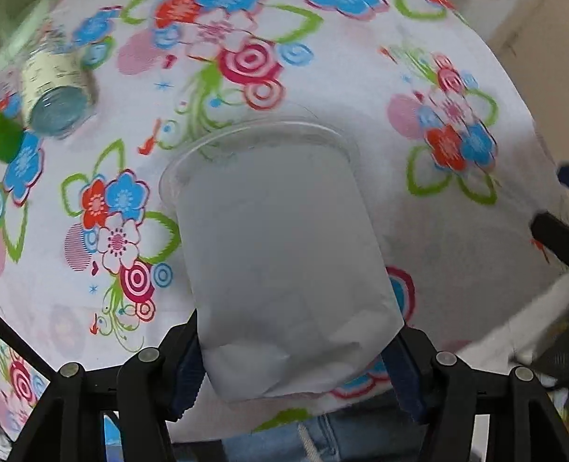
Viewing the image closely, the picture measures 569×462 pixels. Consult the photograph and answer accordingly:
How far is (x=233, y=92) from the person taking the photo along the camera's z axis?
0.640ft

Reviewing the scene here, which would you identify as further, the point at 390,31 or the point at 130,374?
the point at 390,31

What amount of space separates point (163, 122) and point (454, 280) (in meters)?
0.240

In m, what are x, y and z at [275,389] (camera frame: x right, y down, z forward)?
(-0.003, 0.050, 0.081)

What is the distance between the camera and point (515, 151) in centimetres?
17.7

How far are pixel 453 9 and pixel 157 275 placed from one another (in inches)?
14.95

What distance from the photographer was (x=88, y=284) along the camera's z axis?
0.183 m

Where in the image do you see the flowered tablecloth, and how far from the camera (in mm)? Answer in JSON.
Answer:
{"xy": [386, 85], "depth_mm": 190}

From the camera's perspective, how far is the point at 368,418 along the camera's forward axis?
286mm

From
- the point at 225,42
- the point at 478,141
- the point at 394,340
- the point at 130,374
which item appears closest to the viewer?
the point at 130,374

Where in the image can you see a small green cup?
(1, 136)

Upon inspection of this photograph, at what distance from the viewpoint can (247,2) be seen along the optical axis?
210 mm

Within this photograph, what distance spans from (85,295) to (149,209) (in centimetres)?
9.0

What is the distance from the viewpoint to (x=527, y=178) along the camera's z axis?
17.4 centimetres

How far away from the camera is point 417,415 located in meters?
0.063

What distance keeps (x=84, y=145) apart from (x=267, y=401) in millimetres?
249

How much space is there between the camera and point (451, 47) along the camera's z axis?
7.62 inches

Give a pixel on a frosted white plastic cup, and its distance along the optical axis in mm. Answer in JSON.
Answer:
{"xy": [278, 258], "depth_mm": 91}

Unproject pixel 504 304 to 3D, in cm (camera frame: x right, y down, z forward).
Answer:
(16.3, 5.6, 16.3)
